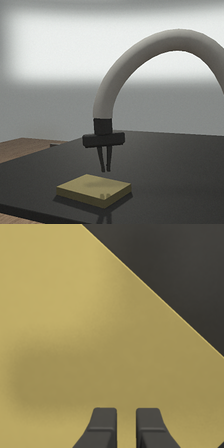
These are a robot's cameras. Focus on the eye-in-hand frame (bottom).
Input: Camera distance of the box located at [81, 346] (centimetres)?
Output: 16.1
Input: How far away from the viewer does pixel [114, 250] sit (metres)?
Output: 0.181
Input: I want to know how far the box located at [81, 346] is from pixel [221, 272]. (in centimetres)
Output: 10.2
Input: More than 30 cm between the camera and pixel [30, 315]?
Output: Nope
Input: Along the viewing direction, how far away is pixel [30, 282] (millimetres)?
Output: 157
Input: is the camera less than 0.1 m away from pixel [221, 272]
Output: Nope
